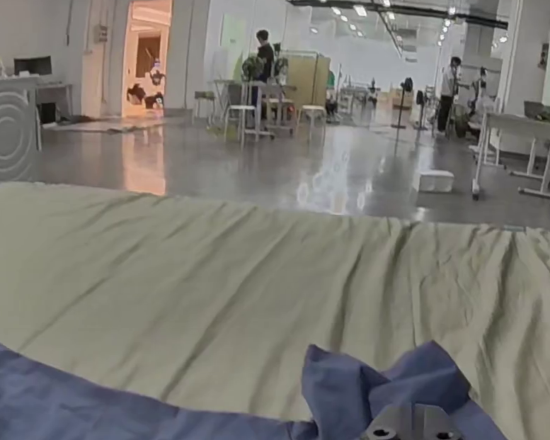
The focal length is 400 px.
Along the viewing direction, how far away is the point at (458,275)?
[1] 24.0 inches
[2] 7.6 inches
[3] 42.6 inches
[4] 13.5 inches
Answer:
[1] 24.0 inches
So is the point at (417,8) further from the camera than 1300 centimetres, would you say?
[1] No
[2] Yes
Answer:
[1] No
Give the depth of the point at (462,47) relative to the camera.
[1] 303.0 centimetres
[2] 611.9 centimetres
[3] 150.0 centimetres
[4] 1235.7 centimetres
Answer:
[2] 611.9 centimetres
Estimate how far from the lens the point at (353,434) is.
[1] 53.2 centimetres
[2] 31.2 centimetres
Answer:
[2] 31.2 centimetres
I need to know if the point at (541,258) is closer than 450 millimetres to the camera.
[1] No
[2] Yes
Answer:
[1] No
